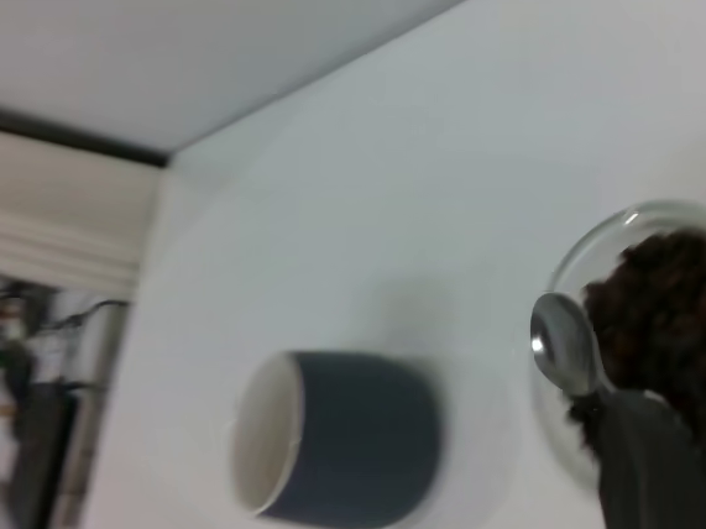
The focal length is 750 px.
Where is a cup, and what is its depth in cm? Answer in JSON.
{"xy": [336, 441], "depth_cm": 35.5}
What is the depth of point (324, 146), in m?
0.597
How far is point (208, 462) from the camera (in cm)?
63.5
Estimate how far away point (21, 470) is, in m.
1.393
